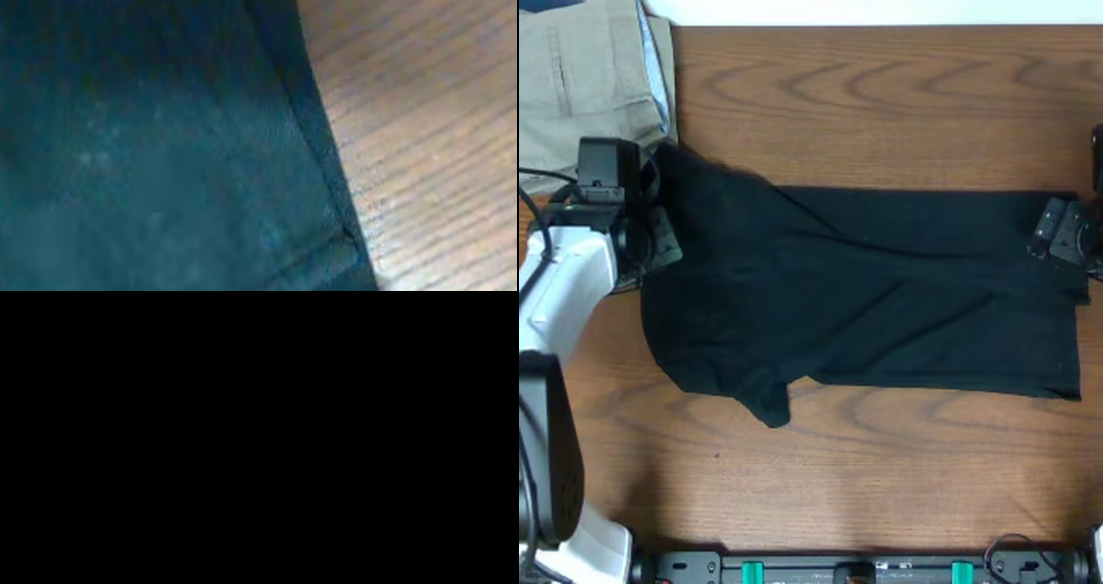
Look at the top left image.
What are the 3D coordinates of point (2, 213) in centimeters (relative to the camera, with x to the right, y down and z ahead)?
(-6.5, 1.7, 15.8)

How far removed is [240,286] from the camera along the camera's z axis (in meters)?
0.162

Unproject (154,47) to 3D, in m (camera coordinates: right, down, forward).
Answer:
(-0.025, -0.023, 0.153)

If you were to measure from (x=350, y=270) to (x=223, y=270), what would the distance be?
0.107 feet

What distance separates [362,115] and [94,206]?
0.070 meters

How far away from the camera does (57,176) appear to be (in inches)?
6.19

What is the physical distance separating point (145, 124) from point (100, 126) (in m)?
0.011

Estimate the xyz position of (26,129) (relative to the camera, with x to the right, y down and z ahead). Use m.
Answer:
(-0.057, -0.004, 0.155)

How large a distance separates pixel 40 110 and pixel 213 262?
57 millimetres

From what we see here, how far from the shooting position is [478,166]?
0.523 ft

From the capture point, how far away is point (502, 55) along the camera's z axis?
0.511ft

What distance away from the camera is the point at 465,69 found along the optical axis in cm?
15.6

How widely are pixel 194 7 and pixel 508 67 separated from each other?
7.8cm

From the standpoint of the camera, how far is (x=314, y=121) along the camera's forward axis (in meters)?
0.157

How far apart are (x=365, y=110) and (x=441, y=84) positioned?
0.020m

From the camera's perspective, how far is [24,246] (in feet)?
0.523

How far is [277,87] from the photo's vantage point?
0.155m

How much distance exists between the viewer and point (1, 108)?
0.155 m
